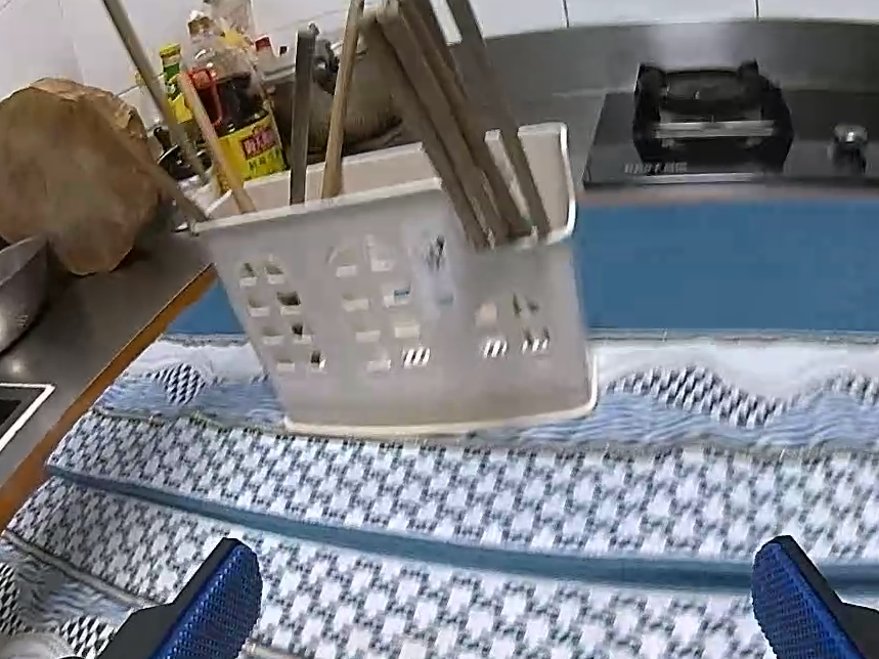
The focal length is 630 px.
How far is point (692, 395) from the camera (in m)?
0.334
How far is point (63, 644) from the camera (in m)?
0.268
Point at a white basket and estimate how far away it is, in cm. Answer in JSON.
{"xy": [381, 326], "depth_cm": 31.5}
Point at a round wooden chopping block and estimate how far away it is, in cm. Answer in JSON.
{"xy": [51, 161], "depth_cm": 67.4}
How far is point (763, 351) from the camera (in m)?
0.351
